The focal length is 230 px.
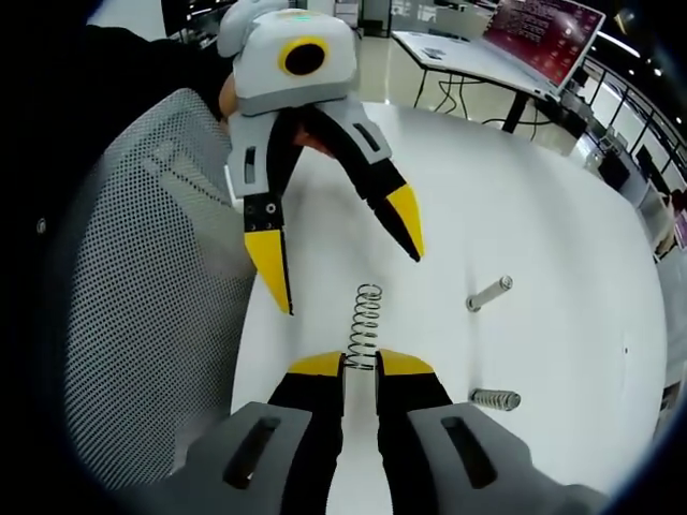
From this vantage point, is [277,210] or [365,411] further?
[365,411]

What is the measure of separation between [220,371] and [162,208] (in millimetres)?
171

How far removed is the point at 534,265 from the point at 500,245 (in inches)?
2.21

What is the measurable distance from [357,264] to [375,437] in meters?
0.16

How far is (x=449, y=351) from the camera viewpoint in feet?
0.56

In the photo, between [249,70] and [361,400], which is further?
[361,400]

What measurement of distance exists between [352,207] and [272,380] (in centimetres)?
19.1

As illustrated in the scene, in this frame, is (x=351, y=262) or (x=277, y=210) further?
(x=351, y=262)

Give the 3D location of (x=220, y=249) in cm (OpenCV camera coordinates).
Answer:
(-14.0, -0.4, 21.3)

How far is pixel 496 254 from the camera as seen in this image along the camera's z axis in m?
0.22

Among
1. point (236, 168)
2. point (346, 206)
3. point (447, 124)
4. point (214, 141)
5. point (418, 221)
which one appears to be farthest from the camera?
point (447, 124)

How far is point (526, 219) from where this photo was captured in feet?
0.82

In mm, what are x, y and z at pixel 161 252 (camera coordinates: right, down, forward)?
(-161, 0, 142)

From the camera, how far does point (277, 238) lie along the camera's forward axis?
11.7cm

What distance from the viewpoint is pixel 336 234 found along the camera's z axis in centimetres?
23.0

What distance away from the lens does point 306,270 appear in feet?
0.69

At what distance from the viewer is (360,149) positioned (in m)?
0.14

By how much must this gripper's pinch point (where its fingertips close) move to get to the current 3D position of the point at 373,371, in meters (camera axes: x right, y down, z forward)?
(0.012, 0.034, 0.040)

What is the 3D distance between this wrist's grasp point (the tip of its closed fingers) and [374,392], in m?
0.06

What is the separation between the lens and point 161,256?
14.2cm

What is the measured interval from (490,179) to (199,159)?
371 mm

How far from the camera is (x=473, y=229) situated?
0.24 m

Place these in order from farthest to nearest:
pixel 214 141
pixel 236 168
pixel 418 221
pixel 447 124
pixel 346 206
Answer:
pixel 447 124 → pixel 346 206 → pixel 214 141 → pixel 418 221 → pixel 236 168

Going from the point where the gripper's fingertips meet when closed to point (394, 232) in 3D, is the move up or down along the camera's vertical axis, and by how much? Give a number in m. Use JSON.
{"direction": "up", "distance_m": 0.076}

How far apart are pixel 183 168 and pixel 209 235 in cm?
7.4

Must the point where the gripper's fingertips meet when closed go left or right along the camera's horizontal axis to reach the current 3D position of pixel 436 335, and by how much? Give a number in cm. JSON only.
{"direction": "right", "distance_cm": 6.9}

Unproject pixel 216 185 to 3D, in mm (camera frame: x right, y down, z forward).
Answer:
(-141, -70, 197)
